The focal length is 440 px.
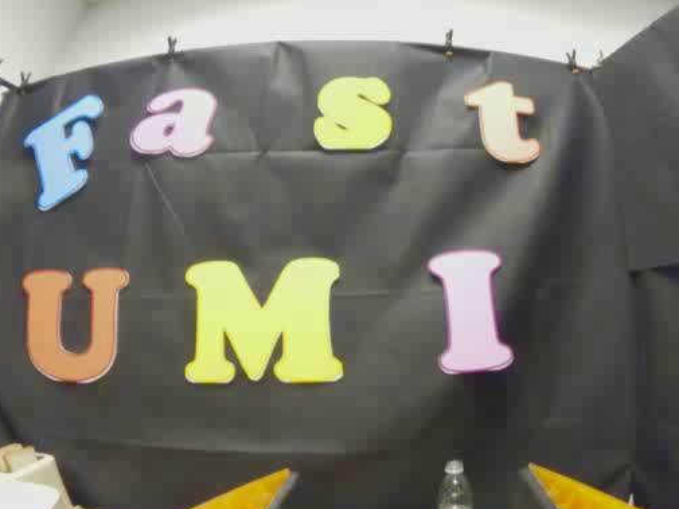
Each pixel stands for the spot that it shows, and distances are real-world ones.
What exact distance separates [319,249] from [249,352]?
32.4 centimetres

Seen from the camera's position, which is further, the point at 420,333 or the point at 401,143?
the point at 401,143

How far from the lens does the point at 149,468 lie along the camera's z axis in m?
0.867

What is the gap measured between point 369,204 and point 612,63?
0.955 meters

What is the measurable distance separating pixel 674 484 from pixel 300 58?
1663 millimetres

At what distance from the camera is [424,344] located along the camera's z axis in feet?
3.208

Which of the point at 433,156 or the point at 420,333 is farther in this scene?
the point at 433,156

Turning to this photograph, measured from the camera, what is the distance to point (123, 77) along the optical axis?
1.111 m

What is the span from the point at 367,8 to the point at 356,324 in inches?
45.28

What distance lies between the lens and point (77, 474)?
0.833 metres

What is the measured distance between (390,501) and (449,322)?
20.40 inches

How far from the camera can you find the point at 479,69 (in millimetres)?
1187

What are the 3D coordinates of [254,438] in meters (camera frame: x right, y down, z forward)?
(-0.210, 0.473, 0.908)

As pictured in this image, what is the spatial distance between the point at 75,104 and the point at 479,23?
1.344 metres

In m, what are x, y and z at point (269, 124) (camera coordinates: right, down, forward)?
(-0.195, -0.399, 1.110)

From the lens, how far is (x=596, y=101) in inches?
44.57

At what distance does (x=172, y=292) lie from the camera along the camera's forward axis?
0.997 metres

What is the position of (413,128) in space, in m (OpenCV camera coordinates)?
(0.192, -0.400, 1.141)

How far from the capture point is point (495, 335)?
975 millimetres

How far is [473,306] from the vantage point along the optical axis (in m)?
0.993

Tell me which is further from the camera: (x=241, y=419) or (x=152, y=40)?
(x=152, y=40)
